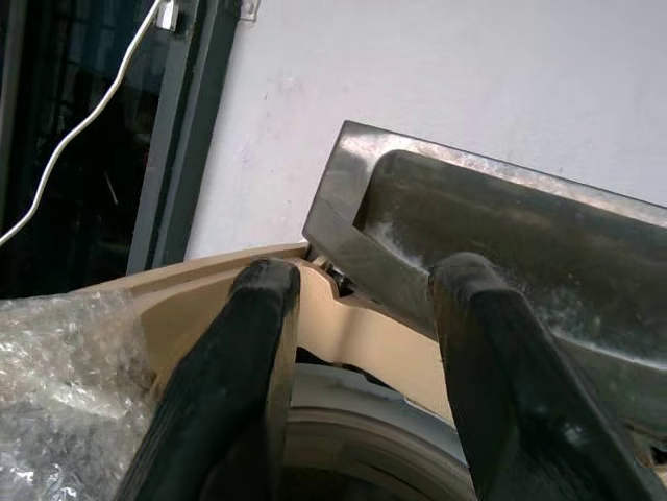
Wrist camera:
Quick one: depth of point (x=124, y=328)?
(a) 53 mm
(b) 253 mm
(c) 116 mm
(d) 25 mm
Answer:
b
Quick one: depth of point (x=346, y=200)?
(a) 935 mm
(b) 450 mm
Answer:
b
Quick one: depth of point (x=651, y=276)?
(a) 657 mm
(b) 168 mm
(c) 333 mm
Answer:
c
